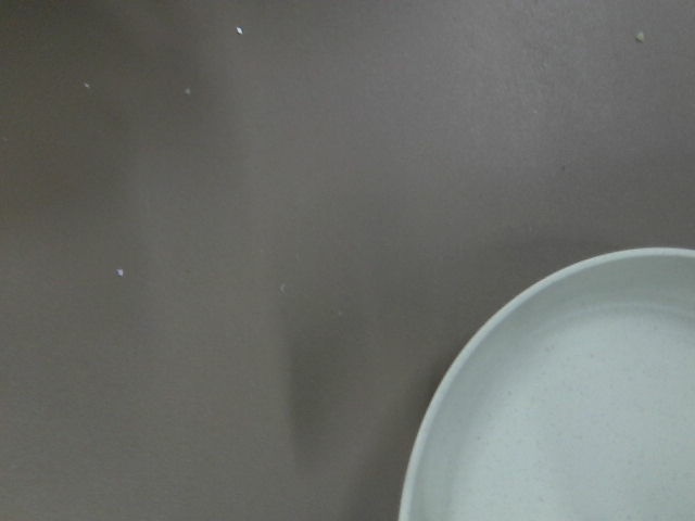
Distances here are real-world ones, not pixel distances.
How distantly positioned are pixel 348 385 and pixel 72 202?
0.126 meters

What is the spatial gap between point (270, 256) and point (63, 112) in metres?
0.100

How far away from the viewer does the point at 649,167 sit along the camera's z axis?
0.221 meters

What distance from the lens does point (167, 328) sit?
0.188 meters

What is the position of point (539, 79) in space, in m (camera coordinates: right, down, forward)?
(0.085, -0.081, 0.223)

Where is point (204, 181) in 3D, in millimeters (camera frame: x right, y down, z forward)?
(-57, -32, 200)

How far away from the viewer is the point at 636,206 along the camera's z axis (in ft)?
0.712

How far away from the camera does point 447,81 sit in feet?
0.717

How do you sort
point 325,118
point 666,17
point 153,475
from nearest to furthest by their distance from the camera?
point 153,475
point 325,118
point 666,17

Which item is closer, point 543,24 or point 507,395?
point 507,395

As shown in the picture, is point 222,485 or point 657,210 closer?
point 222,485

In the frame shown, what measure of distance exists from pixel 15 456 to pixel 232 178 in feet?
0.412

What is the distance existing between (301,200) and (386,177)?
0.036 meters

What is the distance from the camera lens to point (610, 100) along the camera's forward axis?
0.225m

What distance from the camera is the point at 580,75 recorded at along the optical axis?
226 millimetres

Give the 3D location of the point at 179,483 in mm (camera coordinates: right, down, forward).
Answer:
(-59, 78, 178)

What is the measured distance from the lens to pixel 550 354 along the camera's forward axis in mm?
196

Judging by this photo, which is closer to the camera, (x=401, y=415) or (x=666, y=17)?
(x=401, y=415)

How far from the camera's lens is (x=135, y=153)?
199 millimetres

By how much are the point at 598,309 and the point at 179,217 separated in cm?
16.8

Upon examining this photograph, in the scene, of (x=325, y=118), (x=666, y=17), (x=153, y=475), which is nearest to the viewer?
(x=153, y=475)

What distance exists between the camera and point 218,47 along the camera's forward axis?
0.211 meters
